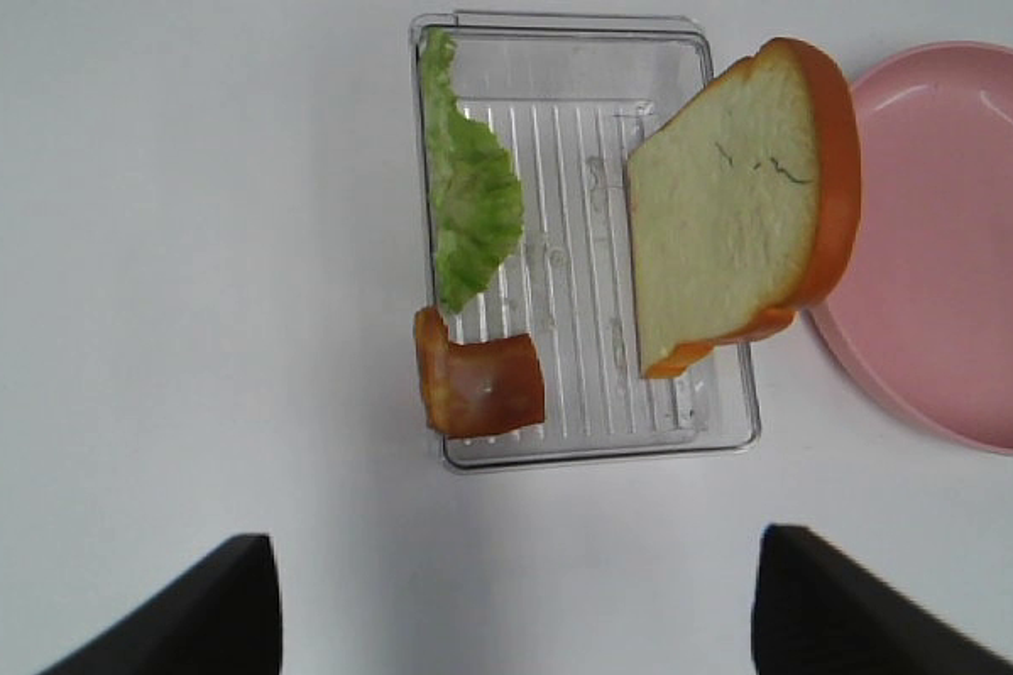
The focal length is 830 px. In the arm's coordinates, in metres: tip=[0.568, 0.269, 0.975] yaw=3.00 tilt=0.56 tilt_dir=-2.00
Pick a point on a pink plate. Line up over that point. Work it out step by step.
Pink plate: pixel (958, 254)
Where the gripper would land: (398, 539)
Gap right in the picture ~ 0.280 m
Gap up in the picture ~ 0.146 m
Picture right, in the arm's axes = (cos(yaw), sin(yaw)) = (cos(3.00), sin(3.00)) = (-0.990, 0.141)
Picture up, in the arm's axes = (-sin(yaw), cos(yaw)) = (-0.141, -0.990)
Move = gap right * picture right + gap up * picture up = 0.280 * (-0.990, 0.141) + 0.146 * (-0.141, -0.990) = (-0.298, -0.105) m
New position = tip + move = (0.568, 0.269) + (-0.298, -0.105) = (0.270, 0.164) m
Distance to move = sqrt((-0.298)**2 + (-0.105)**2) = 0.316 m
Lined up before the move (within 0.02 m)? 0.316 >= 0.02, so no
